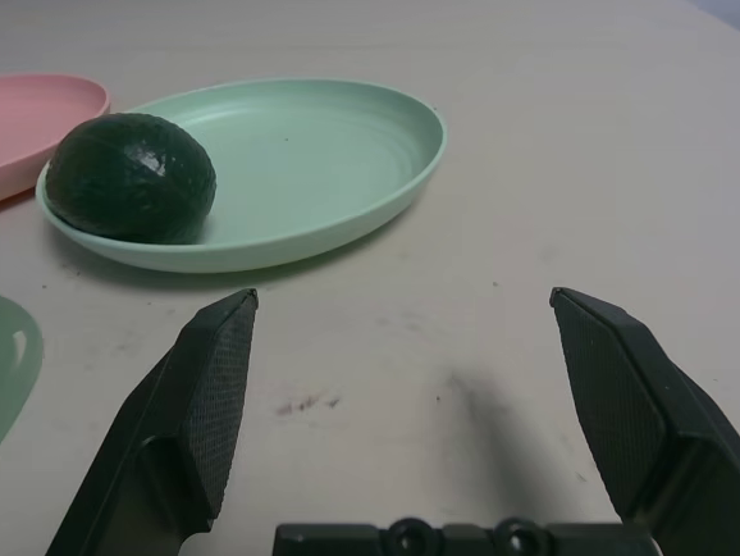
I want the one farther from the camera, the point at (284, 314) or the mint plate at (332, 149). the mint plate at (332, 149)
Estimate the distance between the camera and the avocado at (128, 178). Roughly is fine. approximately 17 centimeters
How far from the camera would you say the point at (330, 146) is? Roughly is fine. approximately 27 centimeters
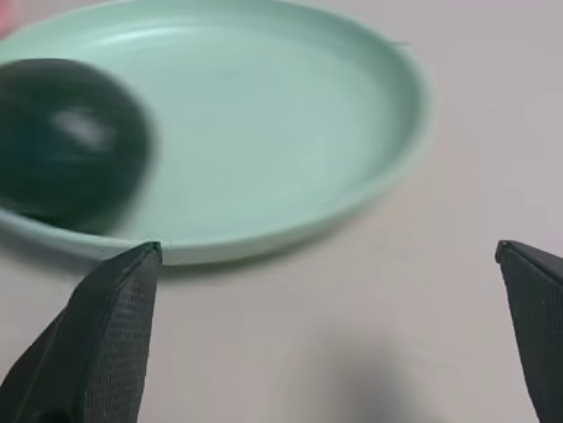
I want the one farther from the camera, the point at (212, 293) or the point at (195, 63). the point at (195, 63)
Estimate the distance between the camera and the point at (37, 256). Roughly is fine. approximately 19 centimeters
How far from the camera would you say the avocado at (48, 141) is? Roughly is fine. approximately 16 centimeters
